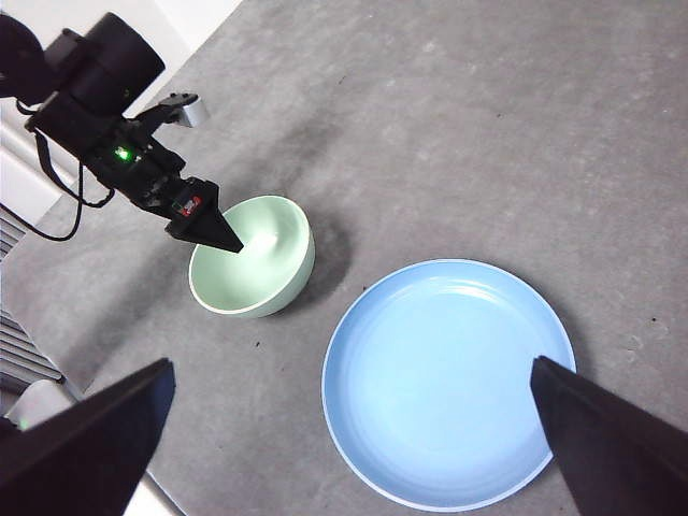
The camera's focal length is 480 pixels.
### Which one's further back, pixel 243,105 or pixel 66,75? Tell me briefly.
Looks like pixel 243,105.

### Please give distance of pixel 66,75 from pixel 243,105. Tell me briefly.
About 13.9 in.

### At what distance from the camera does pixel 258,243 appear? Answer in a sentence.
It's about 21.1 in away.

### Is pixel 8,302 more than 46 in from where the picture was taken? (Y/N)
N.

